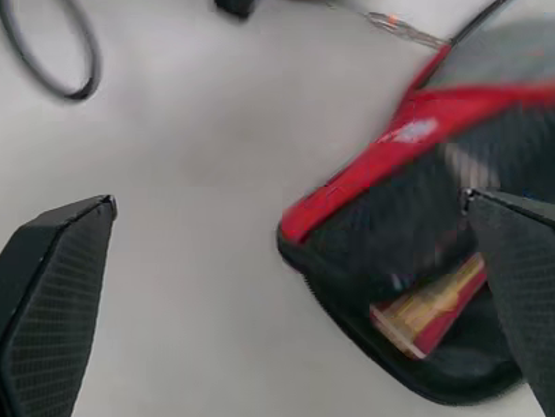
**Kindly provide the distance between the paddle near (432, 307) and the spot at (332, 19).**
The straight-line distance between the paddle near (432, 307) and the spot at (332, 19) is 7.9 in.

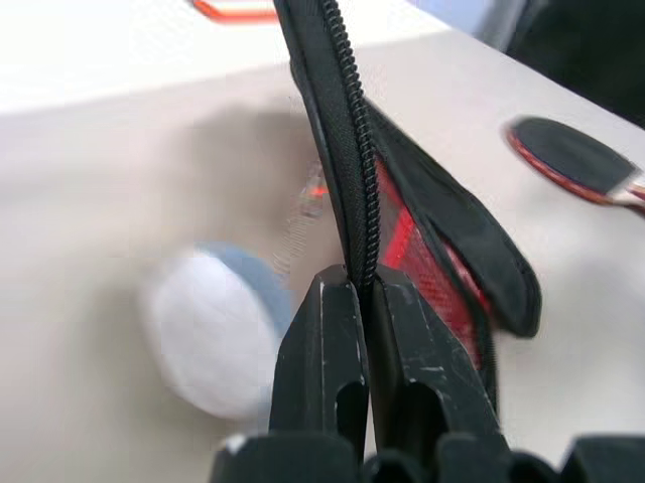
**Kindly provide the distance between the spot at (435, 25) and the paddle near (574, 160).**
The straight-line distance between the spot at (435, 25) and the paddle near (574, 160) is 15.8 in.

